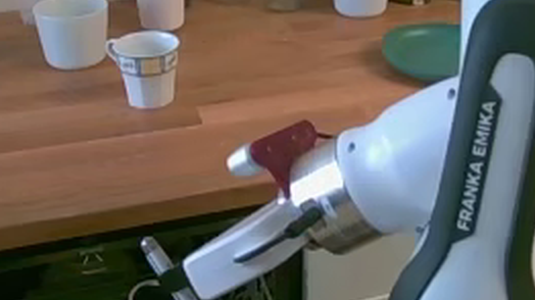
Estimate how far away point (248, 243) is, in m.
0.580
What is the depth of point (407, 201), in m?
0.587
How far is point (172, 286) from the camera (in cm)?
71.3
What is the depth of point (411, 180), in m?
0.577
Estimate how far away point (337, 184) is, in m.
0.601
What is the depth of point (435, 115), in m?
0.570
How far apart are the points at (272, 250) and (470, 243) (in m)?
0.148
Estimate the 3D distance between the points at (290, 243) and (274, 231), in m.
0.025
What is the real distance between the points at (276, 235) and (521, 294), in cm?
16.7
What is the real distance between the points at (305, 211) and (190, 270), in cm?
9.4
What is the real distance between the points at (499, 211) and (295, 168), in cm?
18.6
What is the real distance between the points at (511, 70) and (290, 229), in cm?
19.4
